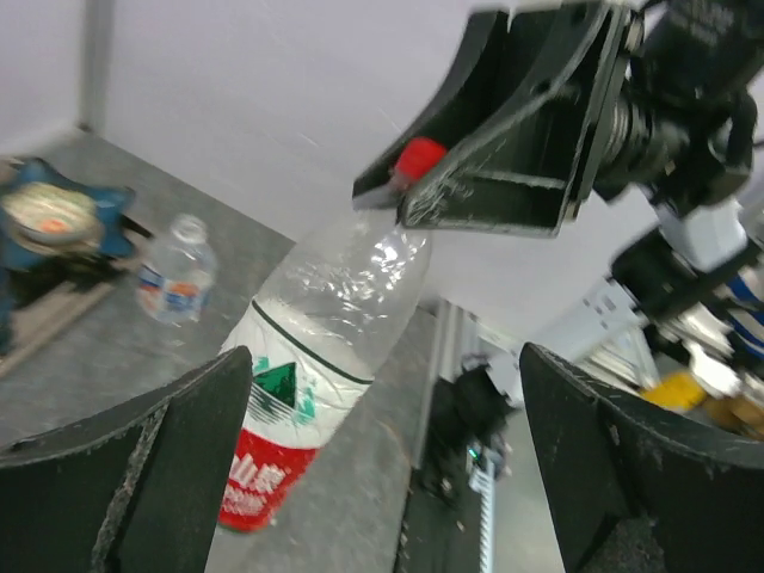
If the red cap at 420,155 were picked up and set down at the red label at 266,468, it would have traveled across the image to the left.
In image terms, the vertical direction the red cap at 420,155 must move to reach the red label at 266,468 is down.
